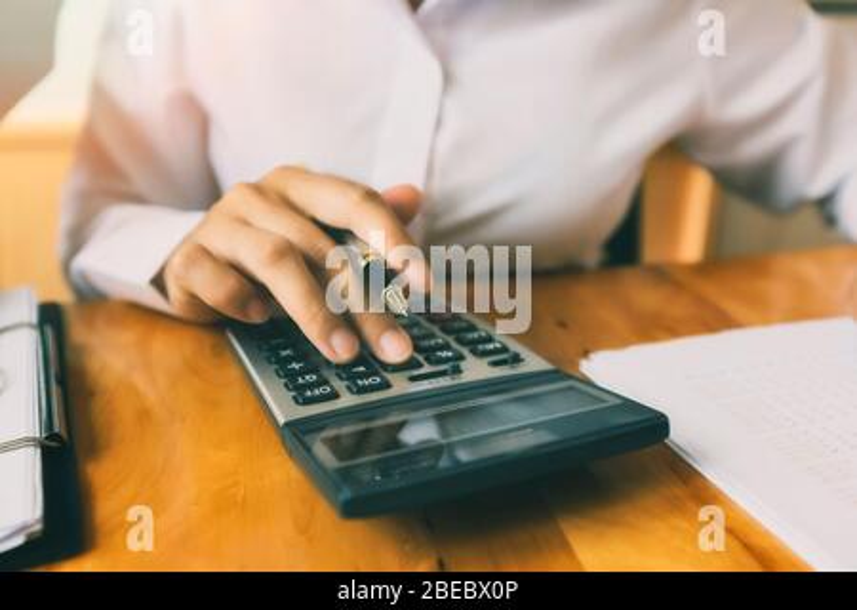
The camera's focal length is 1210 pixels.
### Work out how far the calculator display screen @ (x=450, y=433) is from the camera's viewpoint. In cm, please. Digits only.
46.1

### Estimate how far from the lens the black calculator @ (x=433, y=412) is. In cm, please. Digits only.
48.2

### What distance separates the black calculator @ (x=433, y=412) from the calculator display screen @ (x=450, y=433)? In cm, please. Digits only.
2.3

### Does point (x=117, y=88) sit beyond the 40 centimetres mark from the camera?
Yes

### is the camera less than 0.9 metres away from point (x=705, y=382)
Yes

